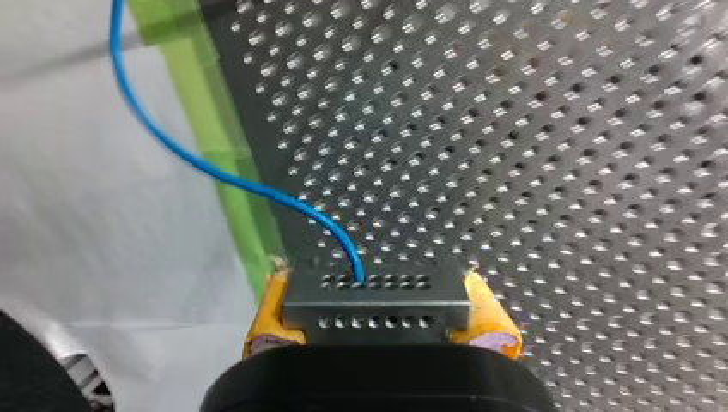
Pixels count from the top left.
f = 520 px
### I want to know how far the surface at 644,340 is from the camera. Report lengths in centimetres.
Roughly 35.1 cm from the viewpoint.

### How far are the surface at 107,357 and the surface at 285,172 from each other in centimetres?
The distance is about 35.2 cm.

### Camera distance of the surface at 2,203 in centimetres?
That's 47.9 cm.

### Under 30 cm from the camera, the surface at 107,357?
No

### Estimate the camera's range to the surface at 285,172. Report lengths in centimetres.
I'd say 37.1 cm.

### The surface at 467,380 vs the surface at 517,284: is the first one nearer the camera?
Yes

